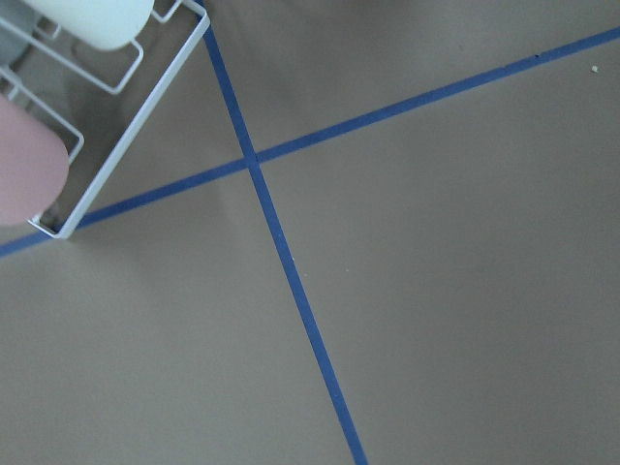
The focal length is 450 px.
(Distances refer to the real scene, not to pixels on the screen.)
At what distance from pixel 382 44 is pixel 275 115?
113 millimetres

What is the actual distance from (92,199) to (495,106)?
0.35 m

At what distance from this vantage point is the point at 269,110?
0.39 metres

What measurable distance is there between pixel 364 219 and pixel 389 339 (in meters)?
0.10

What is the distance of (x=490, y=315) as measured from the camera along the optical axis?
376 millimetres

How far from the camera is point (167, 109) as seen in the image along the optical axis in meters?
0.39

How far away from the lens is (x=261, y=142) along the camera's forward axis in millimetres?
387

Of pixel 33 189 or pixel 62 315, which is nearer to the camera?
pixel 33 189

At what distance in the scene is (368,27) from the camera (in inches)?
15.52

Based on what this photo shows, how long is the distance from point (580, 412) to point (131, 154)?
17.06 inches

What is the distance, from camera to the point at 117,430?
368 millimetres

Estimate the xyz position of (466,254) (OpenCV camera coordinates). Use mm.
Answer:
(131, 16, 379)

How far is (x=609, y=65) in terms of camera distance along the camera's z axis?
1.286ft

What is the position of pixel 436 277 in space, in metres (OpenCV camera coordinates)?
(0.106, 0.036, 0.378)

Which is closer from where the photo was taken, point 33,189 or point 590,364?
point 33,189

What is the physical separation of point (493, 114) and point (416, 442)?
0.928ft

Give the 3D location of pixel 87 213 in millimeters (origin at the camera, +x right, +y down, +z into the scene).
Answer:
(-189, -18, 382)

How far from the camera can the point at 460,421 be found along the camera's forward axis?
0.37m

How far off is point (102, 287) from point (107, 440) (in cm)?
12.5

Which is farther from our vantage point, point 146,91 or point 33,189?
point 146,91

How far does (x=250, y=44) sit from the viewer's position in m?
0.39
